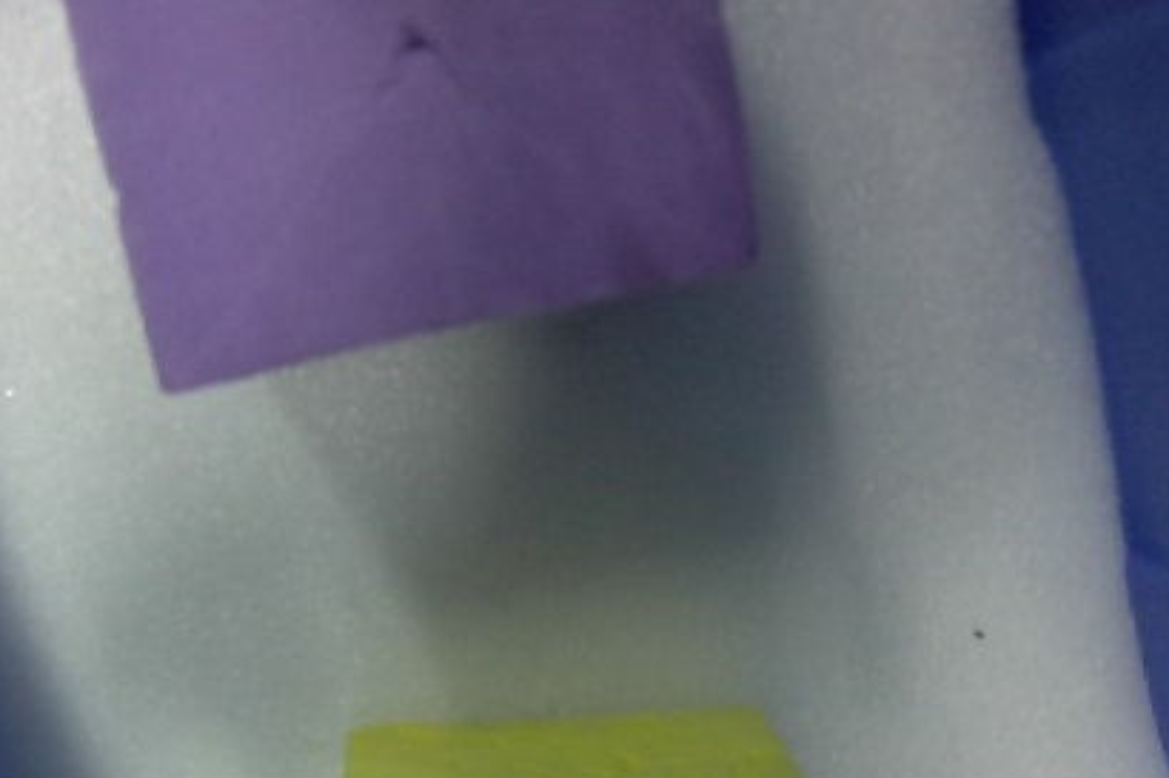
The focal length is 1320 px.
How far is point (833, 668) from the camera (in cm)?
18.9
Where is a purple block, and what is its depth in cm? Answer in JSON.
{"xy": [397, 109], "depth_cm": 12.0}
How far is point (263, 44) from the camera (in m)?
0.119
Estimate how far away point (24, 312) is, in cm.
18.0
